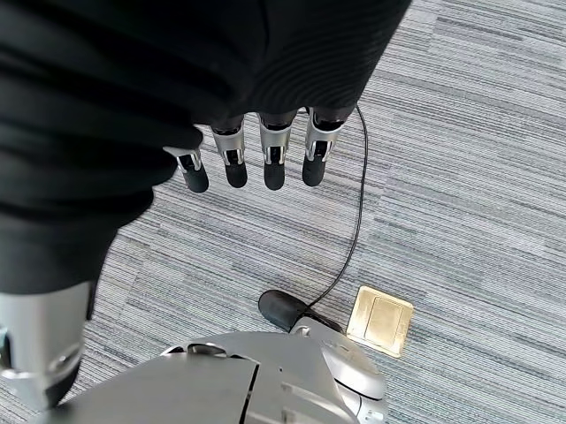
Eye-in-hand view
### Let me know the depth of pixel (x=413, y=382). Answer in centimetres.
That's 54.3 centimetres.

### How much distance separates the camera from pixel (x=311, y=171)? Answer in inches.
It's 7.0 inches away.

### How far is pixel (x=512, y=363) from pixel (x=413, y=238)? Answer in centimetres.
Around 29.7 centimetres.

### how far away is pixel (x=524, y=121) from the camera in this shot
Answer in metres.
I'd say 0.592 metres.

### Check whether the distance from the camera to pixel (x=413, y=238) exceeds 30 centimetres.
yes

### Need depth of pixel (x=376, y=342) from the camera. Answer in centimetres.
Depth: 55.8 centimetres.

